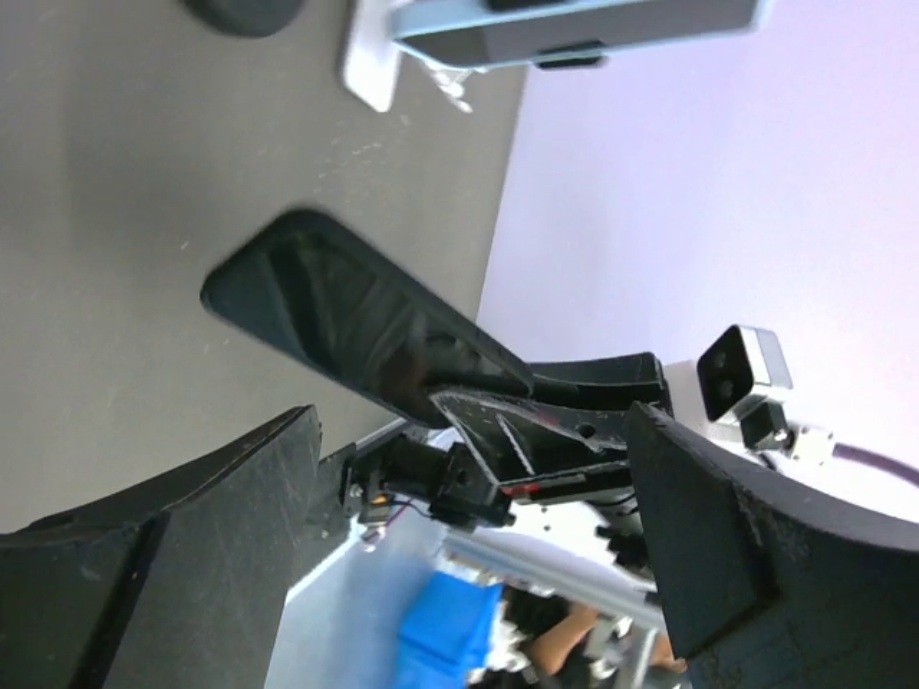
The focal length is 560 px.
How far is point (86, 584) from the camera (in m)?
0.061
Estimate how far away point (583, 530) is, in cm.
58.2
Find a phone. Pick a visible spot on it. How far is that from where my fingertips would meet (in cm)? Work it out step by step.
Where the fingertips would meet: at (470, 417), depth ≈ 14.9 cm
Phone: at (461, 35), depth ≈ 23.5 cm
Ahead = object depth - fingertip depth = 23.5 - 14.9 = 8.6 cm
Right of the fingertips ≈ -0.3 cm
Down from the fingertips ≈ -15.0 cm
Total distance = sqrt(ahead^2 + right^2 + down^2) = sqrt(8.6^2 + (-0.3)^2 + (-15.0)^2) = 17.3 cm
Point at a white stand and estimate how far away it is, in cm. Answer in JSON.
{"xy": [371, 63], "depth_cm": 41.4}
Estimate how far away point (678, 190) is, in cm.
77.5
